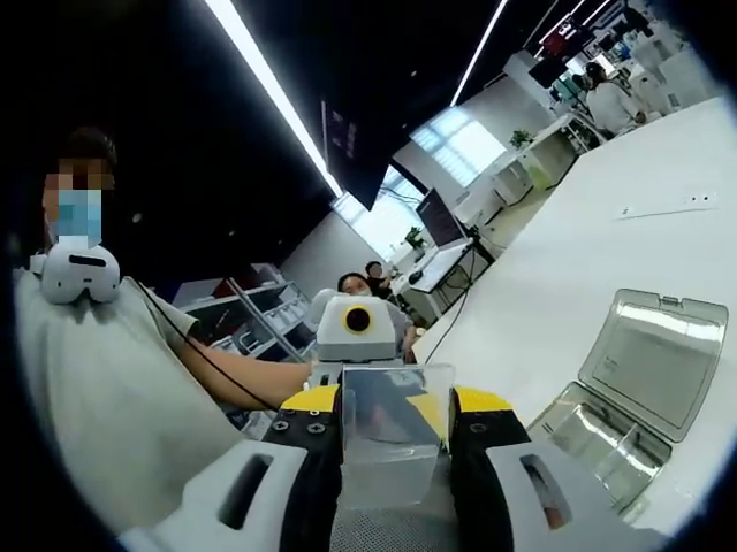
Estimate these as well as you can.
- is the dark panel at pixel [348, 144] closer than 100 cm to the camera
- Yes
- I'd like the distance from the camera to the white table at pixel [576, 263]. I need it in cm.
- Maybe 40.5 cm.
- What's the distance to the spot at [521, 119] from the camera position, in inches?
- I'd say 146.5 in.
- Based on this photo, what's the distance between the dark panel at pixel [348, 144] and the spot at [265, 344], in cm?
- Best guess: 173.9 cm.
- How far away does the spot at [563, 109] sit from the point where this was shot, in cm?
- Maybe 254.1 cm.
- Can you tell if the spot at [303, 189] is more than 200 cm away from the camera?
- Yes
